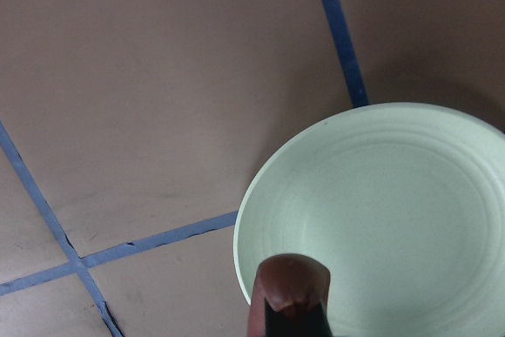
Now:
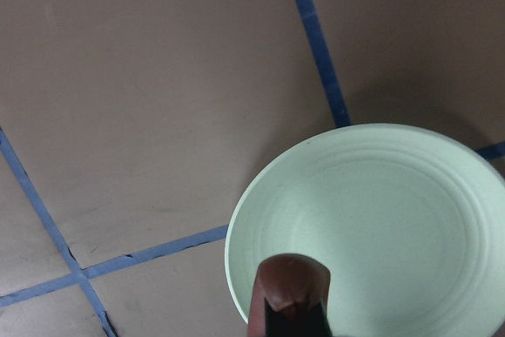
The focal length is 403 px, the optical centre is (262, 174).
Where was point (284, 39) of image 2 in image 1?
[299, 11]
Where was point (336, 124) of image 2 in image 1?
[353, 104]
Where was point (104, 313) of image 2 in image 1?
[104, 303]
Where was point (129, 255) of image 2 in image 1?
[130, 243]
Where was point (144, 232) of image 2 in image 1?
[147, 218]
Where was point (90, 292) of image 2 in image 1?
[88, 281]
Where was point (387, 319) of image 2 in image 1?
[401, 310]
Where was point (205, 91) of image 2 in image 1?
[213, 68]
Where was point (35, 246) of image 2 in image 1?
[30, 234]
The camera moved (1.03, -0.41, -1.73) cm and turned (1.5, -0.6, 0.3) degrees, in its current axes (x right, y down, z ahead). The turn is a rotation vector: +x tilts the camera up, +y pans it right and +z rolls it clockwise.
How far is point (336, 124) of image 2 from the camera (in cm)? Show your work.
In image 1: (353, 104)
Lens distortion: small
Corrected for the turn = (353, 104) rotated by (-1.5, 0.6, -0.3) degrees = (357, 114)
Shift in x = 357 - 336 = 21 px
Pixels from centre = 357 - 262 = 95 px
Depth = (focal length × move right - pixels from centre × move ahead) / shift = (403 × 1.03 - 95 × (-1.73)) / 21 = (415.09 - (-164.35)) / 21 = 579.44 / 21 = 27.6 cm
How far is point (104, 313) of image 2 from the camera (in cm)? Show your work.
In image 1: (104, 303)
Lens distortion: small
Corrected for the turn = (104, 303) rotated by (-1.5, 0.6, -0.3) degrees = (108, 315)
Shift in x = 108 - 104 = 4 px, too small to triangulate
Depth ≈ 34.7 cm
